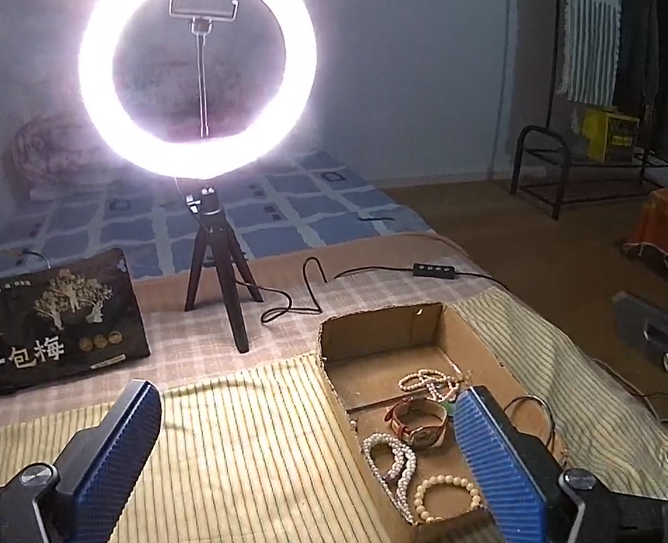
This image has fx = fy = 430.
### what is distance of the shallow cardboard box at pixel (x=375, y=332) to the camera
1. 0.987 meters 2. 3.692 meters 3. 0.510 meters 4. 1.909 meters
3

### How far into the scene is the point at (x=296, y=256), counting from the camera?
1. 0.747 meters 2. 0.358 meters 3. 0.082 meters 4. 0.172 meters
1

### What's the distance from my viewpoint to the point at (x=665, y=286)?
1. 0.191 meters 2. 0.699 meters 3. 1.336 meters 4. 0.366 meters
3

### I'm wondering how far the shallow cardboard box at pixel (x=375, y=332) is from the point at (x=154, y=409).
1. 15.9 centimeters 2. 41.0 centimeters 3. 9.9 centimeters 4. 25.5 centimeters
2

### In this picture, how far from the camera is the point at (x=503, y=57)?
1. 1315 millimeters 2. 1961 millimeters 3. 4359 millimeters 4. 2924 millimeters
2

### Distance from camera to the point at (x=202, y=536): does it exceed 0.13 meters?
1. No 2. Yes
2

